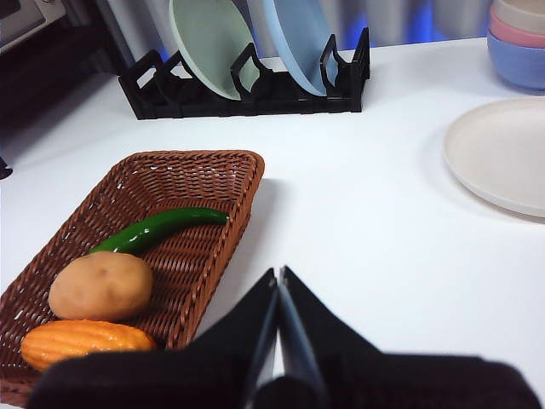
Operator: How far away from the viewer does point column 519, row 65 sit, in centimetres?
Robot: 48.9 cm
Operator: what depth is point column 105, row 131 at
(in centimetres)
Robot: 68.7 cm
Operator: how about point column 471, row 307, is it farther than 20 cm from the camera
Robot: yes
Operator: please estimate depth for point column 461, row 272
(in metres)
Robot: 0.345 m
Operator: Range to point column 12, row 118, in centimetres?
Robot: 81.6 cm
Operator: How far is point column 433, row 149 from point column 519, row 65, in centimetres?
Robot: 15.7 cm
